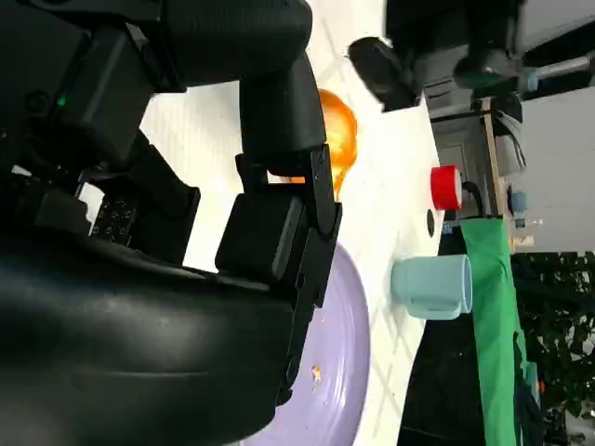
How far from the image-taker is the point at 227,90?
0.855ft

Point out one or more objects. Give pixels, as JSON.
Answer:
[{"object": "held bread", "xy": [337, 135]}, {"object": "red knob", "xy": [446, 186]}]
